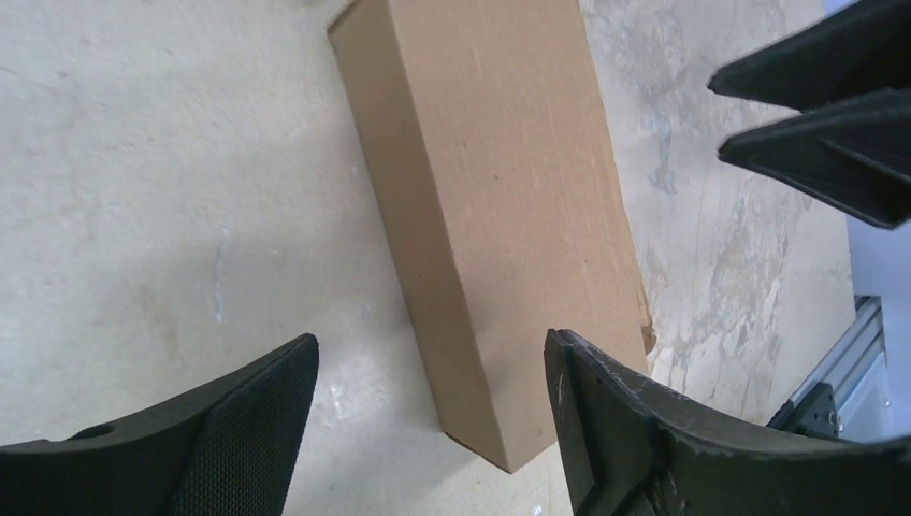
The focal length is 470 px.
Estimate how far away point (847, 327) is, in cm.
53.5
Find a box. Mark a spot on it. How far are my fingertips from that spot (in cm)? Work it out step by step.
Where the fingertips would meet: at (438, 337), depth ≈ 14.8 cm
Box: at (470, 77), depth ≈ 16.3 cm
Forward = object depth - fingertip depth = 16.3 - 14.8 = 1.5 cm
Right of the fingertips ≈ 1.0 cm
Down from the fingertips ≈ -8.9 cm
Distance = √(forward² + right² + down²) = √(1.5² + 1.0² + (-8.9)²) = 9.1 cm
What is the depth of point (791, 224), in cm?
44.5
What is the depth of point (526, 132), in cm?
17.9
